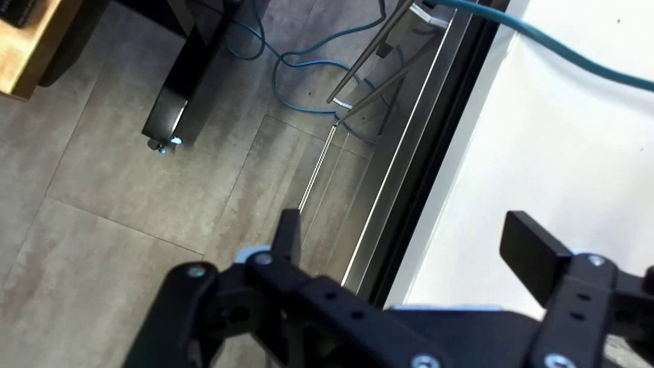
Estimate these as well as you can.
Input: Let me know whether the spot at (x=273, y=164) is farther from the camera than 60 cm. (yes/no)
Output: yes
Input: State how much farther from the camera the spot at (x=40, y=323) is than the spot at (x=439, y=318). Answer in cm. Digits only.
Output: 97.5
Input: how far apart the spot at (x=247, y=175) and the spot at (x=439, y=318)
Answer in cm. Digits only.
Output: 107.1
Input: Checking: how far is the spot at (x=215, y=102) from my camera right now in cm? Digits only.
Output: 110.0
Input: Give the depth of the spot at (x=32, y=62) relative to the camera. Answer in cm. Digits only.
Output: 35.8
